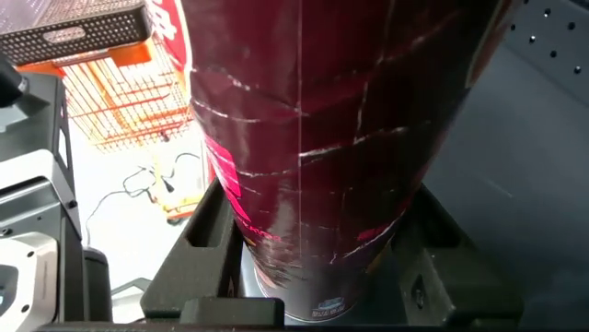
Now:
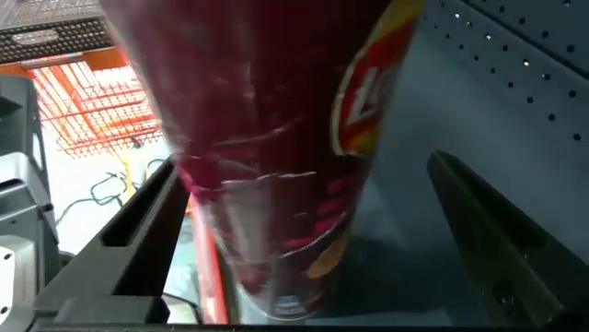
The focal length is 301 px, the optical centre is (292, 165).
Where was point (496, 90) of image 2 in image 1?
[557, 79]
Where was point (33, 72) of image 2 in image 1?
[64, 69]
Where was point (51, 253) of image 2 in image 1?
[74, 250]
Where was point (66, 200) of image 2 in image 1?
[99, 193]
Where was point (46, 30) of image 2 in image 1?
[75, 28]
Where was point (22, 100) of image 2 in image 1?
[50, 98]
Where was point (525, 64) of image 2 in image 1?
out of view
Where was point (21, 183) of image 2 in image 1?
[46, 180]
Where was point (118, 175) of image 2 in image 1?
[147, 169]
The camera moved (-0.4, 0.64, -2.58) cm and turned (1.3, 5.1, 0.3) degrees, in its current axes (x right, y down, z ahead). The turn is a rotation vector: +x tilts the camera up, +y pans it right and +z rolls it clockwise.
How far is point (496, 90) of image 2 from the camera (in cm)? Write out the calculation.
In image 1: (557, 79)
Lens distortion: small
With the camera's turn undone = (557, 79) rotated by (-1.3, -5.1, -0.3) degrees = (511, 91)
Parallax in x = 511 - 496 = 15 px
Pixels from centre = 511 - 292 = 219 px
Depth = (focal length * move right - pixels from centre * move ahead) / parallax = (301 * (-0.4) - 219 * (-2.58)) / 15 = (-120.4 - (-565.02)) / 15 = 444.62 / 15 = 29.6 cm
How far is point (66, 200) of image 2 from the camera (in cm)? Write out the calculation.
In image 1: (99, 193)
Lens distortion: small
With the camera's turn undone = (99, 193) rotated by (-1.3, -5.1, -0.3) degrees = (58, 203)
Parallax in x = 58 - 66 = -8 px, too small to triangulate
Estimated depth ≈ 126.2 cm
